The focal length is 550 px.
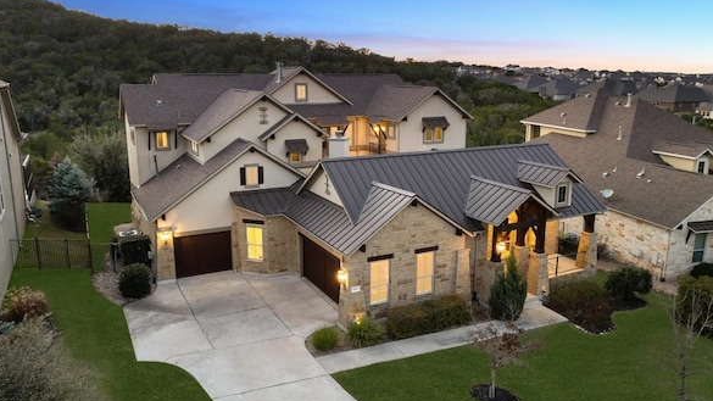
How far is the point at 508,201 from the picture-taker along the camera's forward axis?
66.9 feet

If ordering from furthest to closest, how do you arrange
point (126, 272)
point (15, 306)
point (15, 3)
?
point (15, 3) → point (126, 272) → point (15, 306)

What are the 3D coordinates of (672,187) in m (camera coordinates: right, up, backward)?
(15.03, 0.64, -26.24)

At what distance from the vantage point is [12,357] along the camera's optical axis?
9.19 meters

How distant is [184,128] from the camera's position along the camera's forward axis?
2915 centimetres

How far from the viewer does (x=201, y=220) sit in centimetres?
2417

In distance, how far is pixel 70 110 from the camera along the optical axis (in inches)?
2159

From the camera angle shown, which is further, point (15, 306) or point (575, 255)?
point (575, 255)

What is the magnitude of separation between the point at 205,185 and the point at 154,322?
6.49m

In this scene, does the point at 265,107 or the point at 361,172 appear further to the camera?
the point at 265,107

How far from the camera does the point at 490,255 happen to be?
21.4 m

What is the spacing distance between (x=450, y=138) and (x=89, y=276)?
78.5 feet

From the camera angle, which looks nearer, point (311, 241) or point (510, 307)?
point (510, 307)

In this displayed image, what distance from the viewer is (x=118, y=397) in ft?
48.7

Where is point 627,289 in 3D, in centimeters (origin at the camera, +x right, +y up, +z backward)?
(1085, -357, -2214)

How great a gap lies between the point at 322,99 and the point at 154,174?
40.6 ft

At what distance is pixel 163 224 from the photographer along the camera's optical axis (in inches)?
918

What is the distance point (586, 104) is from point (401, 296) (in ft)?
79.8

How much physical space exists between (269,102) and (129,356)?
14004 millimetres

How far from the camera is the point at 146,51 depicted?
67.5 metres

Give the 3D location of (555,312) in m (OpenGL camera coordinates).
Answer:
(7.55, -4.26, -21.03)

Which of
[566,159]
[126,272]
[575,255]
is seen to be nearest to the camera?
[126,272]

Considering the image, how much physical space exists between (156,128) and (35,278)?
366 inches
